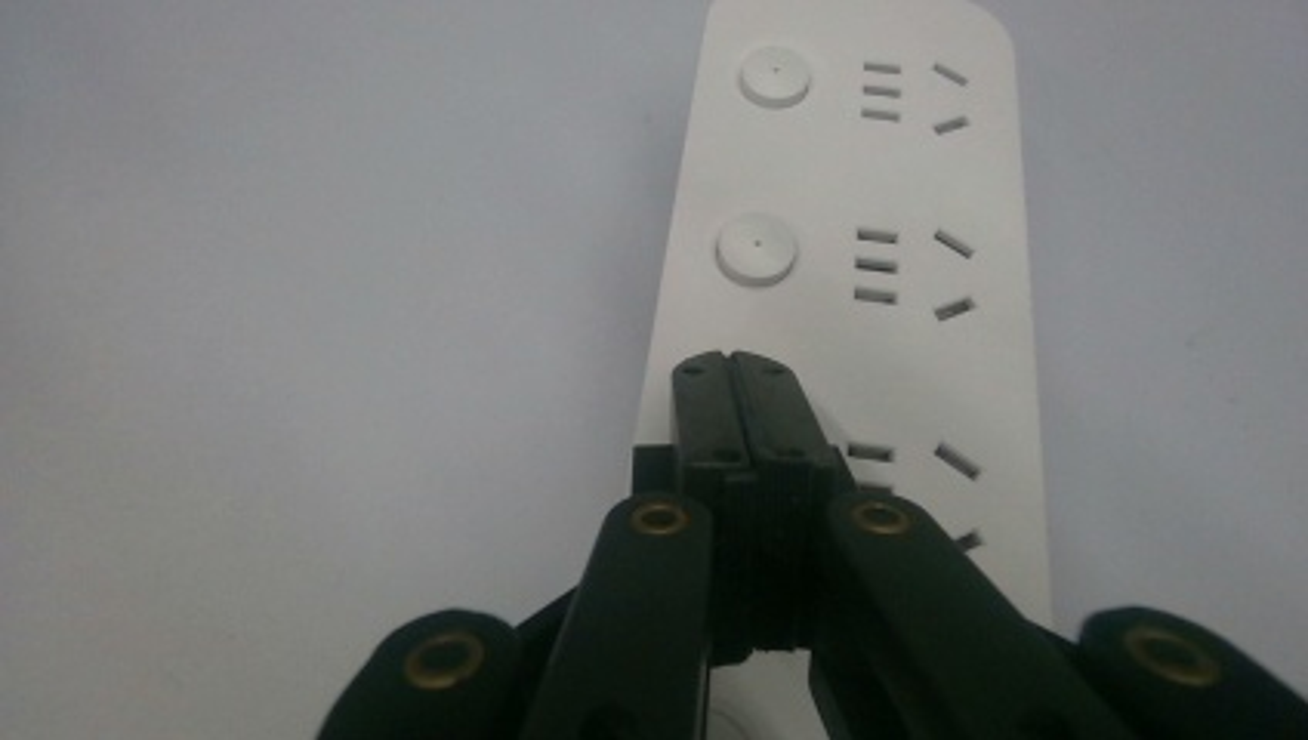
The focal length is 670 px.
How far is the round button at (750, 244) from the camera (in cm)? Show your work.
Physical size ≈ 1.4 cm
Edges: (729, 223), (781, 275)
Size in pixels = sqrt((781 - 729)^2 + (275 - 223)^2) = 74 px
Depth = focal length * physical size / size in pixels = 670 * 1.4 / 74 = 12.7 cm
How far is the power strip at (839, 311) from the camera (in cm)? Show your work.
Physical size ≈ 6.6 cm
Edges: (658, 311), (1028, 311)
Size in pixels = 1028 - 658 = 370 px
Depth = focal length * physical size / size in pixels = 670 * 6.6 / 370 = 12.0 cm
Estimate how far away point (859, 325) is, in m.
0.118
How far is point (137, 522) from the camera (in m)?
0.136
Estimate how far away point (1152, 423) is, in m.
0.145
